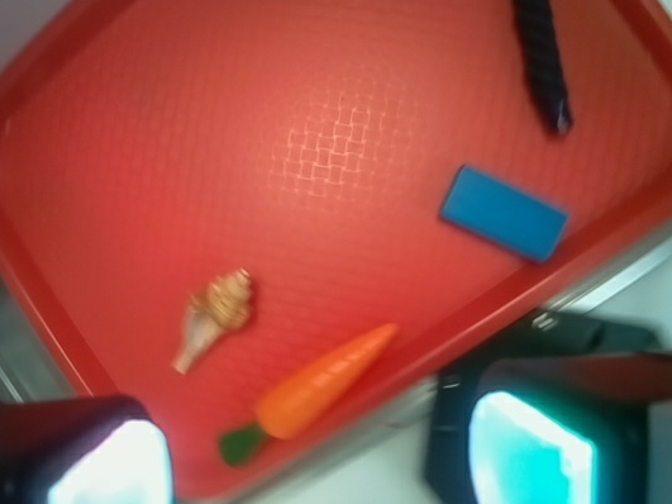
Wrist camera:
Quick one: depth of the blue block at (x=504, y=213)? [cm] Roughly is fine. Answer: It's roughly 23 cm from the lens.
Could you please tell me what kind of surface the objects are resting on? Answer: A textured red tray.
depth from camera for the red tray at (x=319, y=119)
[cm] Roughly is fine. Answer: About 24 cm.
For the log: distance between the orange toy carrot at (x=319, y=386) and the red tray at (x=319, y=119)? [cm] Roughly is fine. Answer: Roughly 15 cm in a straight line.
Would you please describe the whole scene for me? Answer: A red tray with a raised rim holds a few well-separated items: a spiral seashell, an orange carrot with a green top, a blue rectangular block and a dark, twisted, rod-like object. The gripper's dark fingers with pale, brightly lit tips show at the bottom corners, and a pale surface and some black equipment can be seen beyond the tray.
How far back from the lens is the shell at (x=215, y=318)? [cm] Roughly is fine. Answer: Maybe 23 cm.
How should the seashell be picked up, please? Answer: Gently, with a light grip around its wider part.
